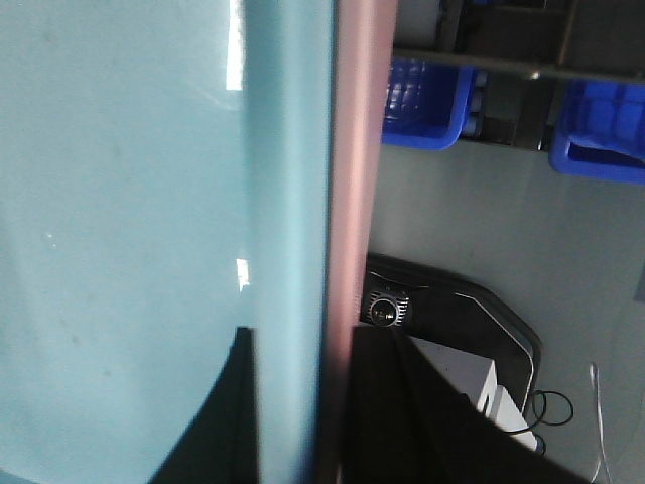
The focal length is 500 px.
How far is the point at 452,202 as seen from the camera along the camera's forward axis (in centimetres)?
91.6

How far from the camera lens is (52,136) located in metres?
0.161

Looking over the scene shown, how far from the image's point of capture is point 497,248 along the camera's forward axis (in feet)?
2.865

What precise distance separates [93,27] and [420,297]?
862 mm

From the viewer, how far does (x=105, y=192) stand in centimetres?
16.0

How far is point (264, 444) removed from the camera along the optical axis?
0.349ft

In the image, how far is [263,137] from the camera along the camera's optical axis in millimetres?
104

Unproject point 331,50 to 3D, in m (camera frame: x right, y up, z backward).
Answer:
(0.002, 0.033, -0.094)

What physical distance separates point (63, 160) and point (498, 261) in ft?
2.686

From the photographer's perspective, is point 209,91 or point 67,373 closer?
point 209,91

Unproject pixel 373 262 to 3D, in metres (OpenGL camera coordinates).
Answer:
(0.103, -0.076, -1.009)

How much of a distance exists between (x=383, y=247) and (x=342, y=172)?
0.942 metres

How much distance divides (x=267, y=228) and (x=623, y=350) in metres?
0.944

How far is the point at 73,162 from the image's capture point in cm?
16.1

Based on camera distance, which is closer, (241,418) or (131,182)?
(241,418)

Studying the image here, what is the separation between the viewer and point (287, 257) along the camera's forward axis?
0.330ft

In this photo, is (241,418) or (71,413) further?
(71,413)

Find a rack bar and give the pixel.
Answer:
(504, 67)
